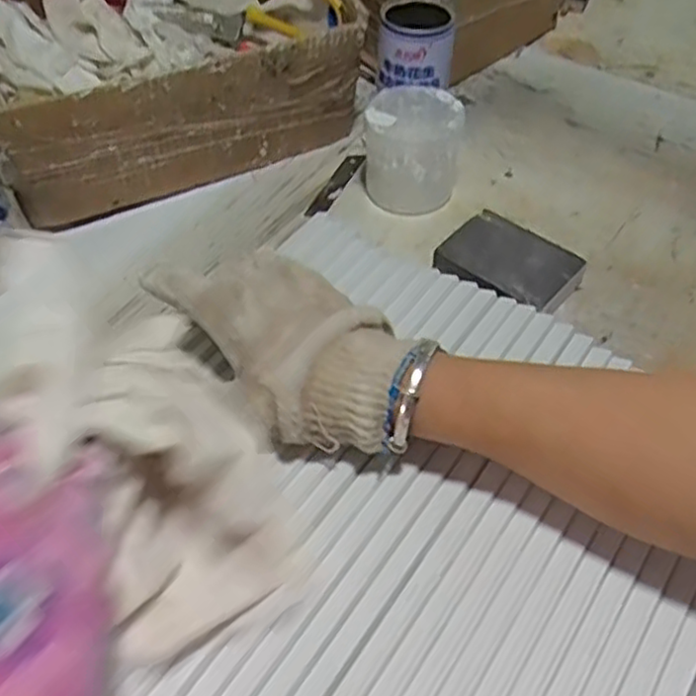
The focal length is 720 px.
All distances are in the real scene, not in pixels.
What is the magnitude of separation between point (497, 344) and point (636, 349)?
0.12m

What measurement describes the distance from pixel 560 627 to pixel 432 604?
0.203 ft

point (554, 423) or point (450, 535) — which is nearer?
point (554, 423)

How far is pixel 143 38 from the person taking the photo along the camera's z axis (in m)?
0.66

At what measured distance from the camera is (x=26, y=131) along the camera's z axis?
529mm

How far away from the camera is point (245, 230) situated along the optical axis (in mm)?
621

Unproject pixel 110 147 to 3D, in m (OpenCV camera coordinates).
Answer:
(-0.188, -0.158, 0.572)

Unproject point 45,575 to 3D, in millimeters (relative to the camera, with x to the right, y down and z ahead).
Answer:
(-114, 86, 272)

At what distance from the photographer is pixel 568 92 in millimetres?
750

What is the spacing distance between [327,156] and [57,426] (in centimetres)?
43.3

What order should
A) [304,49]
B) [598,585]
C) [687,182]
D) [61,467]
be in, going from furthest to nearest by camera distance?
[687,182] > [304,49] > [598,585] > [61,467]

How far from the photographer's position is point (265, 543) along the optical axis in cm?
35.7

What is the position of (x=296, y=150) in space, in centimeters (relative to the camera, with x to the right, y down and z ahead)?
(-4.9, -18.5, 67.9)

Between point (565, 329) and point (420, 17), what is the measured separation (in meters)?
0.34

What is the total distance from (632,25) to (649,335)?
0.47m

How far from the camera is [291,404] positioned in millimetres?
371

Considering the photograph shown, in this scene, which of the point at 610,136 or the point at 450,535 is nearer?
the point at 450,535

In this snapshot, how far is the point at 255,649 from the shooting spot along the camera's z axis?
33.8cm

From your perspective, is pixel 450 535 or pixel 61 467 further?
pixel 450 535

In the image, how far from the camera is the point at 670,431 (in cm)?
30.0

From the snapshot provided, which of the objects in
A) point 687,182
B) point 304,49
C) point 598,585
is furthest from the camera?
point 687,182

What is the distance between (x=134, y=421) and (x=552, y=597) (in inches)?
8.62

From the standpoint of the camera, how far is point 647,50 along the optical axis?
819 mm
